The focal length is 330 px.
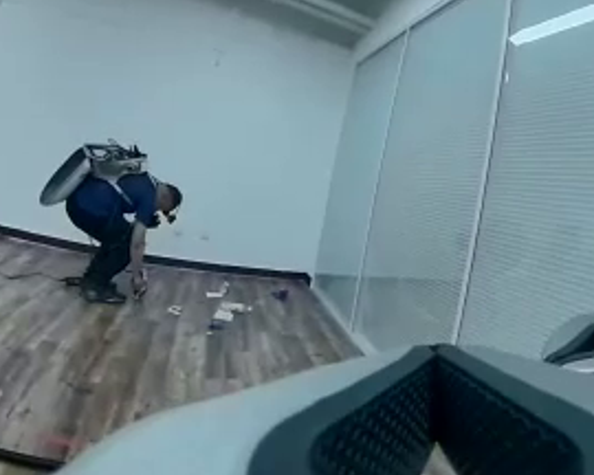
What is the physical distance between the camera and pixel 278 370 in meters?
1.91

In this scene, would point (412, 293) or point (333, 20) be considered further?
point (333, 20)

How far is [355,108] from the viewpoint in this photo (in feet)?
9.72

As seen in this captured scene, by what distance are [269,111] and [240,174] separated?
68.7cm

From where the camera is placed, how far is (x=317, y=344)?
225.8 centimetres

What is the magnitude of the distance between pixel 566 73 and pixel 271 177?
2.82 meters

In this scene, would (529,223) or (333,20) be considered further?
(333,20)

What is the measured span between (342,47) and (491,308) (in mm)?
3182

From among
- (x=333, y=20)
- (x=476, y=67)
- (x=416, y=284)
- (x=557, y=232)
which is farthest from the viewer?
(x=333, y=20)

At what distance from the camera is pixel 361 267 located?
236.3 cm

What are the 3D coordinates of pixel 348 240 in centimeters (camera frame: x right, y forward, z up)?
(40.0, 265.0, -3.0)

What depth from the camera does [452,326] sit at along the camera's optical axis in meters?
1.36

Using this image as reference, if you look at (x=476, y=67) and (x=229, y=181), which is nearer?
(x=476, y=67)

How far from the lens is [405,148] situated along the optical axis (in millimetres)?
1938

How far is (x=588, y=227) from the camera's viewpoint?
74.7 centimetres

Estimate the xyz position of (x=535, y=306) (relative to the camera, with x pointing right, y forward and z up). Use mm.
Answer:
(785, 935, -270)

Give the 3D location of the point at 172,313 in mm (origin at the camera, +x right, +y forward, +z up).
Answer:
(-868, 2431, -522)

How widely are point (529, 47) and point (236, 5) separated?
3063mm

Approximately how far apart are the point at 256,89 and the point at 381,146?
162.5 centimetres

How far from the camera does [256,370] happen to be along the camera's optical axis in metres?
1.88

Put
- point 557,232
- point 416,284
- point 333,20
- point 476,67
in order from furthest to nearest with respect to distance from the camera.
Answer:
point 333,20, point 416,284, point 476,67, point 557,232

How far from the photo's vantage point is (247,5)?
121.49 inches

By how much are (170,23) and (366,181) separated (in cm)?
252.1
